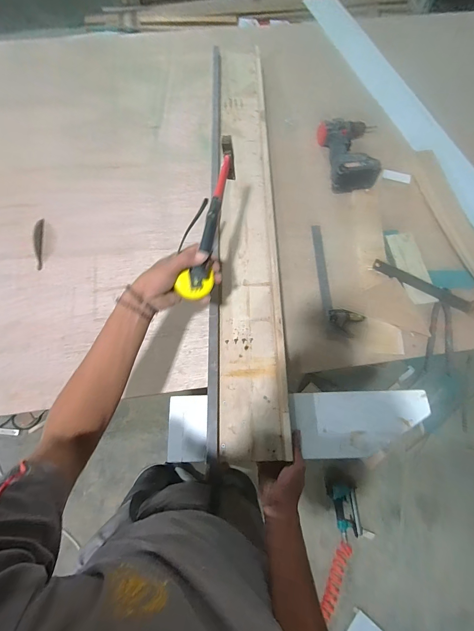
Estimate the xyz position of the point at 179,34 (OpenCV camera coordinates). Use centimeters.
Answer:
(-21.4, -105.3, 106.2)

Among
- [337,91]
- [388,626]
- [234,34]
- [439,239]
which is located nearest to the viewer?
[439,239]

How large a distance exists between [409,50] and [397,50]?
5.7 cm

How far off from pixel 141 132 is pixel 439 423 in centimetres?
192.3

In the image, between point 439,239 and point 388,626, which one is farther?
point 388,626

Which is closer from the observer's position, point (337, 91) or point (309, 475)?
point (337, 91)

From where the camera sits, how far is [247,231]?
2.296 feet

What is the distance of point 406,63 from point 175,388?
1.884 metres

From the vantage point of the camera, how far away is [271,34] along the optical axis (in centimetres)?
103.8

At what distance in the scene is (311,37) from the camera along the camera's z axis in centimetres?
102.5

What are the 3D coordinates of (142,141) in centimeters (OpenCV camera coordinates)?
(-30.0, -55.2, 90.1)

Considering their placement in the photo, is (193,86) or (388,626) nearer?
(193,86)

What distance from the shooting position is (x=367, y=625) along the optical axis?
1.227m

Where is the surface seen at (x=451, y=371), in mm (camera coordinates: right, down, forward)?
(1156, 302, 1527)

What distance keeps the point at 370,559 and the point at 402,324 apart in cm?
126.9

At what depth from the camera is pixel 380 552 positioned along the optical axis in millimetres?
1306

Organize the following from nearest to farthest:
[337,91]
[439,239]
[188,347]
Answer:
[188,347], [439,239], [337,91]

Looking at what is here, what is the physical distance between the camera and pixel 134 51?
980 mm

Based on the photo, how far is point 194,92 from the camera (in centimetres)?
94.7

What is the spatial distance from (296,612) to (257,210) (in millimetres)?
754

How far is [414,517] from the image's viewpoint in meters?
1.344

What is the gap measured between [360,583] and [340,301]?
1387mm

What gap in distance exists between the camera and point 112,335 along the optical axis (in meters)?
0.416
